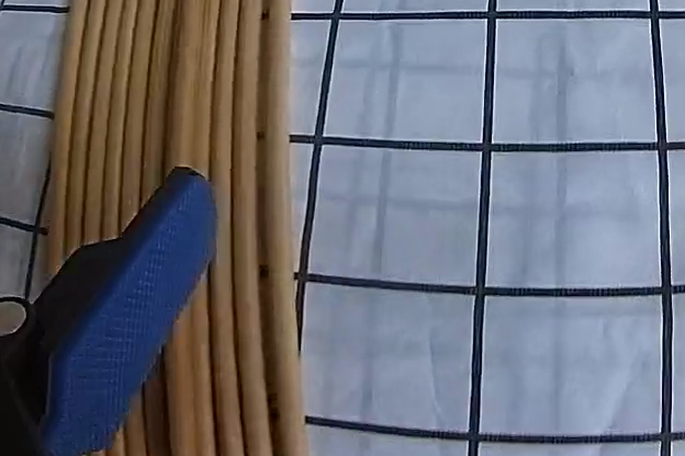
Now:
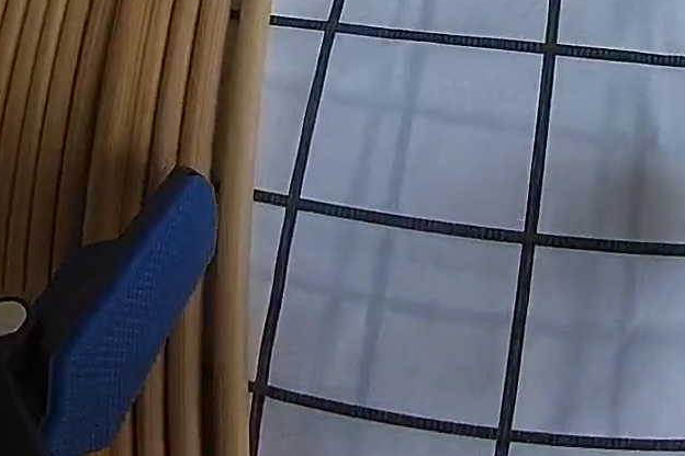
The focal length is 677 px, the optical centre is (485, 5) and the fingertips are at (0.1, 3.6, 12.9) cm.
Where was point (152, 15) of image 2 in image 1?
[203, 25]
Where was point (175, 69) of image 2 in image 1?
[224, 61]
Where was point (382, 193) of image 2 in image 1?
[381, 126]
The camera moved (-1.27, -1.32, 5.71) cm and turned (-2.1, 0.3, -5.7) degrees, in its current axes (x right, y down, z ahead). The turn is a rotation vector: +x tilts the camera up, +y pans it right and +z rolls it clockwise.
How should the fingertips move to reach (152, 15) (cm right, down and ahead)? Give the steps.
In image 1: (203, 25)
Lens distortion: too large to triangulate
Estimated depth: about 14.1 cm
Right of the camera: about -7.6 cm
Down from the camera: about 0.2 cm
Offset = (right, down, depth) - fingertips = (-7.6, 0.2, 14.1) - (0.1, 3.6, 12.9) = (-7.7, -3.4, 1.2) cm
Between the fingers? no
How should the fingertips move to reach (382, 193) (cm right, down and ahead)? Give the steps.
In image 1: (381, 126)
Lens distortion: small
Corrected for the turn = (381, 126) rotated by (2.1, -0.3, 5.7) degrees = (368, 90)
Shift in y = 90 - 193 = -103 px
Pixels from centre = 90 - 5 = 85 px
Depth = (focal length * move down - pixels from centre * move ahead) / shift = (677 * (-1.32) - 85 * 5.71) / (-103) = (-893.64 - 485.35) / (-103) = -1378.99 / (-103) = 13.4 cm
Right of the camera: about -2.1 cm
Down from the camera: about 3.9 cm
Offset = (right, down, depth) - fingertips = (-2.1, 3.9, 13.4) - (0.1, 3.6, 12.9) = (-2.2, 0.3, 0.5) cm
Between the fingers? maybe
